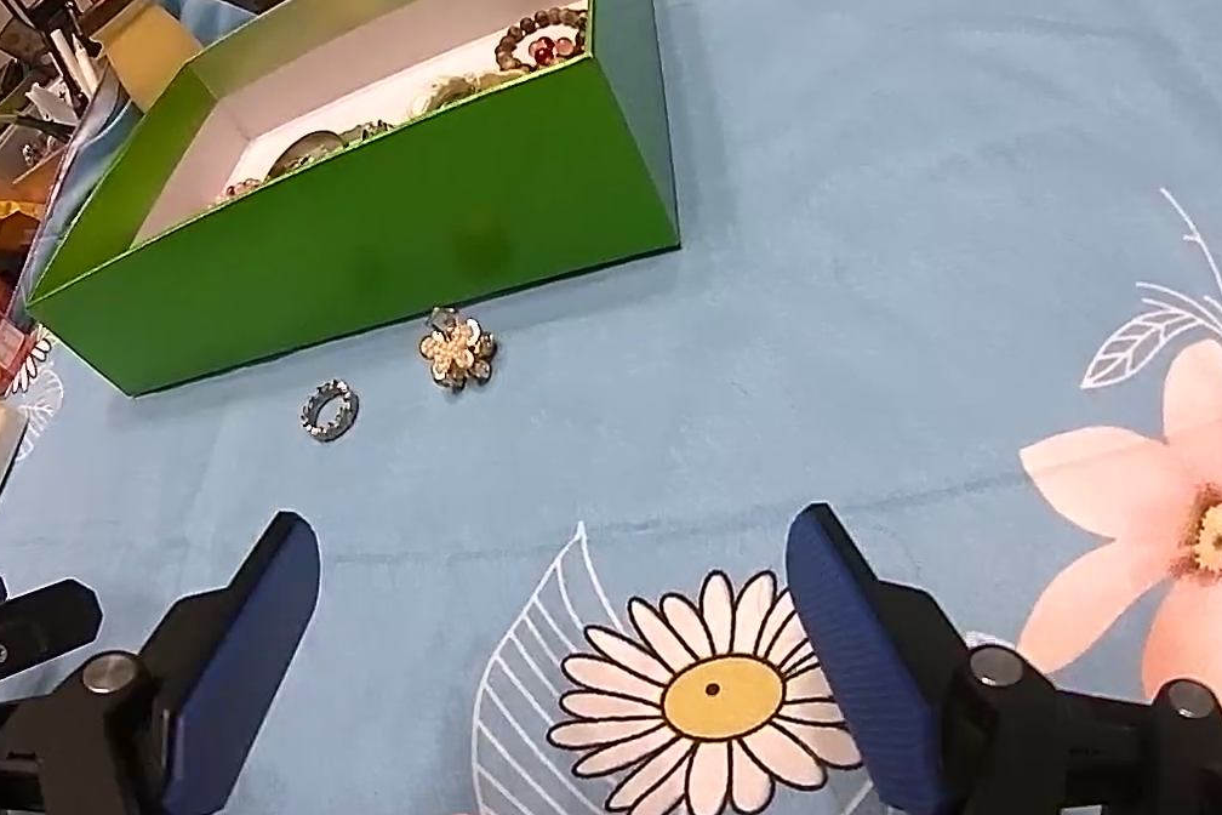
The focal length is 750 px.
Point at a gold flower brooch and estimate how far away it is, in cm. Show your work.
Pixel: (457, 351)
Edges: (420, 335), (493, 370)
Span in the image = sqrt((493 - 420)^2 + (370 - 335)^2) = 81 px
Real span: about 2.6 cm
Distance from the camera = focal length * real span / span in the image = 750 * 2.6 / 81 = 24.1 cm
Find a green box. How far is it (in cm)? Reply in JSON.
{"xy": [388, 251], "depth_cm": 23.8}
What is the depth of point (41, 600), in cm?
15.4
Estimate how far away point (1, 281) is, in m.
0.508
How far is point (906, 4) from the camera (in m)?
0.266
